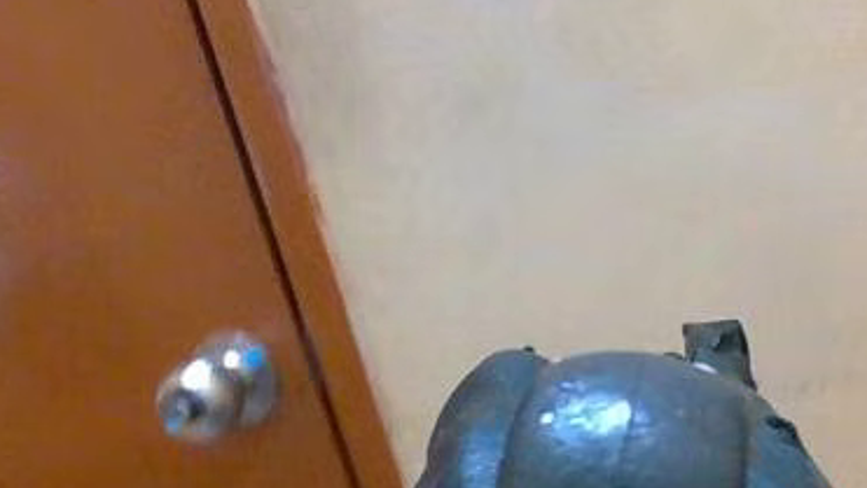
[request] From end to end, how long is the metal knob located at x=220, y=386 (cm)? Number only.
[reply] 7.9
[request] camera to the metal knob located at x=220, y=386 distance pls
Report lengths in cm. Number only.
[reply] 58.4
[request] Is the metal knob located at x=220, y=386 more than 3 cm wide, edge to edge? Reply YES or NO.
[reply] YES
